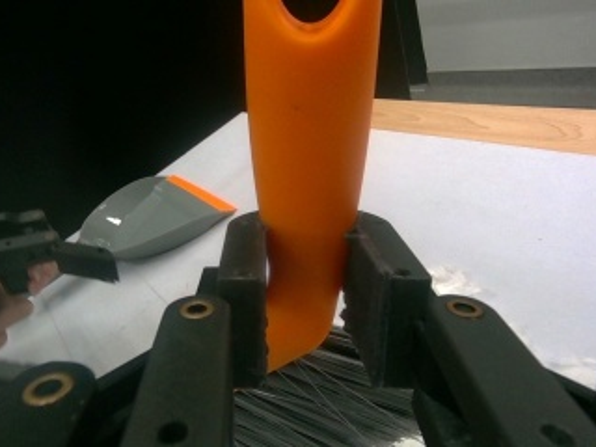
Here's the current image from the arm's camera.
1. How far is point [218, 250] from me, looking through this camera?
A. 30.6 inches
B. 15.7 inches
B
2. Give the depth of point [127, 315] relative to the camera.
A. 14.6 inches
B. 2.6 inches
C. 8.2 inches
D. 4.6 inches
A
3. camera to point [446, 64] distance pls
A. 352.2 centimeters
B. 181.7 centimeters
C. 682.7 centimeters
B
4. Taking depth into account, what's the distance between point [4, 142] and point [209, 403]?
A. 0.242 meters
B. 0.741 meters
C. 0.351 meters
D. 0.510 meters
B
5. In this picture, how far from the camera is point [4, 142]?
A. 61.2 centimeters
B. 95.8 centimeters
A
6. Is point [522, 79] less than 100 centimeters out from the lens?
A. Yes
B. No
B
